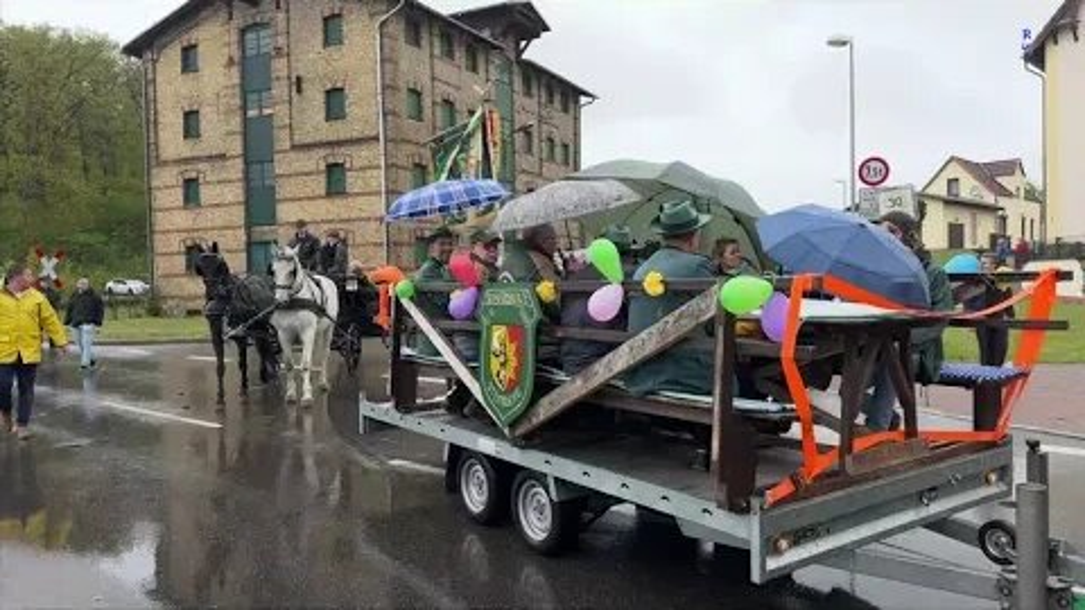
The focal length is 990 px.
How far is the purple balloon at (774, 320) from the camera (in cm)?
457.8
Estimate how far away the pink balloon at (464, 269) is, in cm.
696.9
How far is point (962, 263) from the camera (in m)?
9.129
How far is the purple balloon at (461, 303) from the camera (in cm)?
706.6
